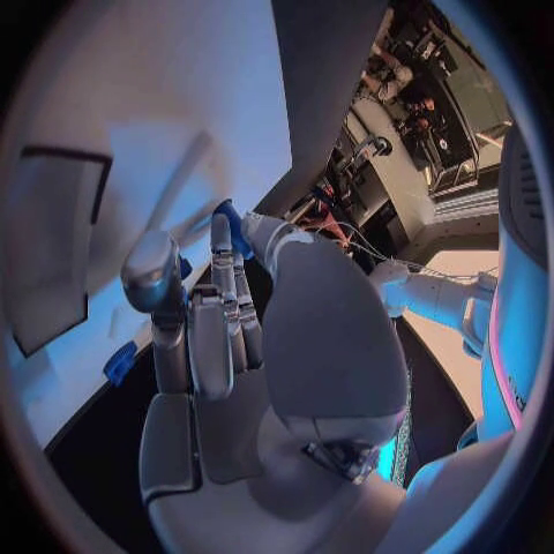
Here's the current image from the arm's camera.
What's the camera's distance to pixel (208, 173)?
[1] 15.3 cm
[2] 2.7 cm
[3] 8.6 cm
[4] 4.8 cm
[3] 8.6 cm

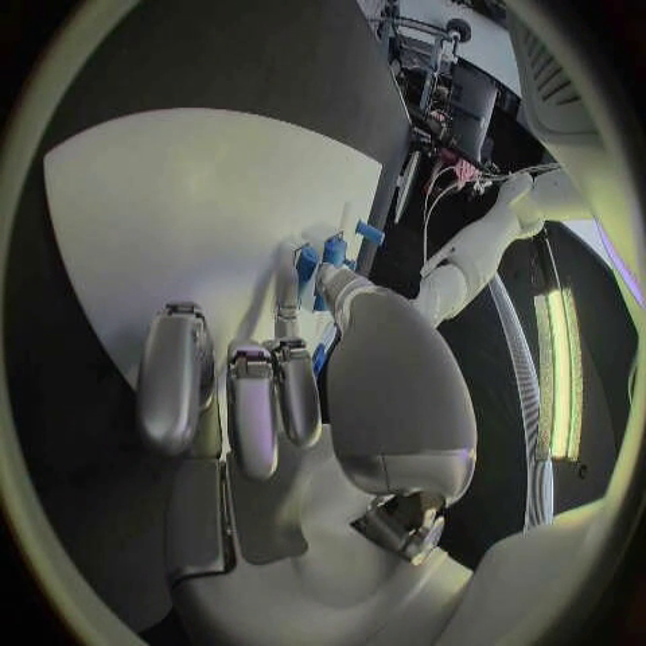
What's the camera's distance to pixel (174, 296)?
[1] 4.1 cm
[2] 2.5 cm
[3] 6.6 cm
[3] 6.6 cm

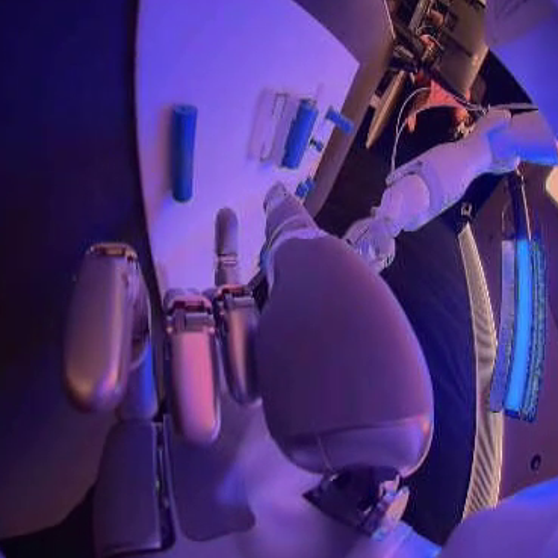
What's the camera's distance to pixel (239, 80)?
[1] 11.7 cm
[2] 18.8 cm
[1] 11.7 cm

